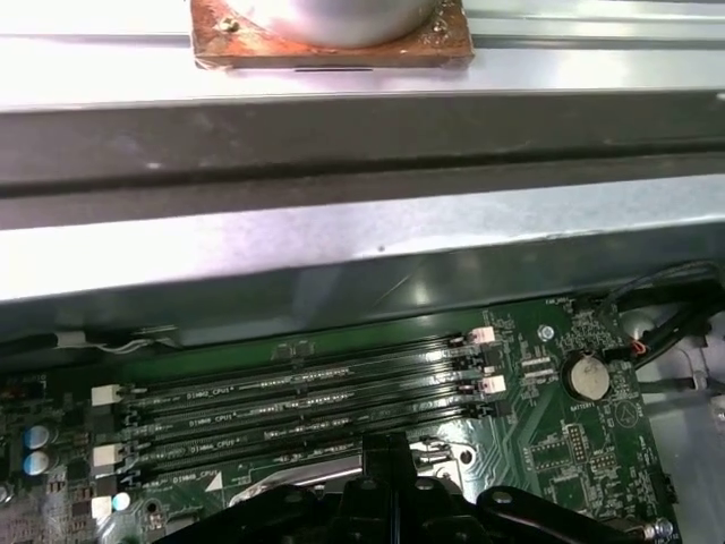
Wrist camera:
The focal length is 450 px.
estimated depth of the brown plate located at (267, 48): 0.235 m
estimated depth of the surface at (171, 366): 0.179 m
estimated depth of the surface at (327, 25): 0.230 m
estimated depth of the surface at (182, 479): 0.170 m
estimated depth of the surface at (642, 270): 0.189 m
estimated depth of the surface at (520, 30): 0.278 m
